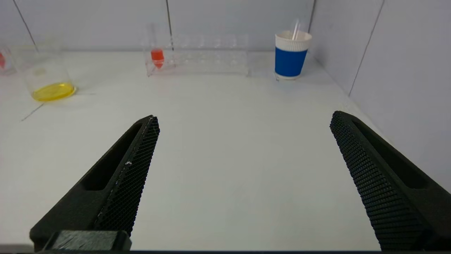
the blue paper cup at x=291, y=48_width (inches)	2.5
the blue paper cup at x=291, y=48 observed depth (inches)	18.5
